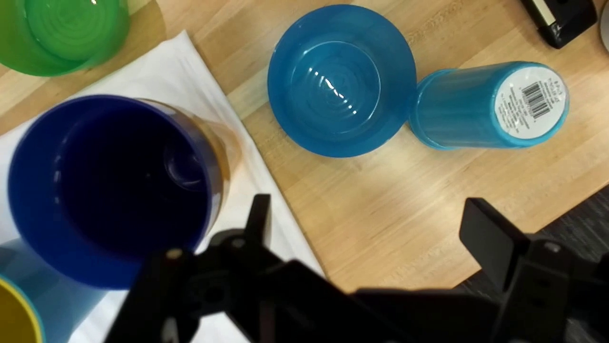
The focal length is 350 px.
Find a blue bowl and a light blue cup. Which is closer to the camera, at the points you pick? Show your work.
Blue bowl: pixel (342, 81), depth ≈ 32.4 cm
Light blue cup: pixel (466, 107), depth ≈ 23.7 cm
Comparison: 23.7 < 32.4
Answer: light blue cup
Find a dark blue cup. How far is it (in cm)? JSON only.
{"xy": [109, 191], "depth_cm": 21.0}
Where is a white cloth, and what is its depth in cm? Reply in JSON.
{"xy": [285, 223], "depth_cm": 34.2}
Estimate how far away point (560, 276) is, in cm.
9.2
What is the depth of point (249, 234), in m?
0.12
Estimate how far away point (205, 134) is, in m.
0.18
